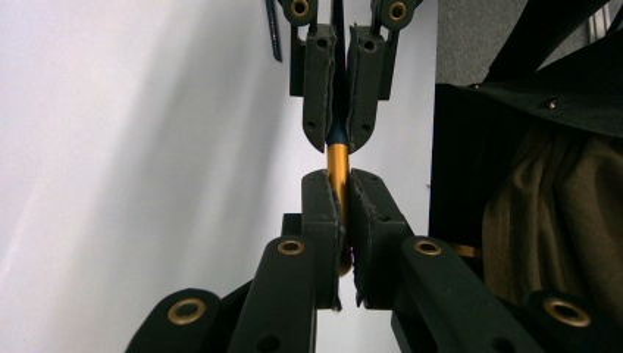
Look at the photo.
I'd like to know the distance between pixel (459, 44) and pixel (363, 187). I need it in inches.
45.2 inches
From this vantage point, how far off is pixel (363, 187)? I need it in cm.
9.0 centimeters
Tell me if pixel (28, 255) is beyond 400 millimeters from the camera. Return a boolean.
false
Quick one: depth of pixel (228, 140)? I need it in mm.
215 millimeters
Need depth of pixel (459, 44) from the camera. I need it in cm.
104.2 centimeters
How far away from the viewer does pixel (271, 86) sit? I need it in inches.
9.0 inches
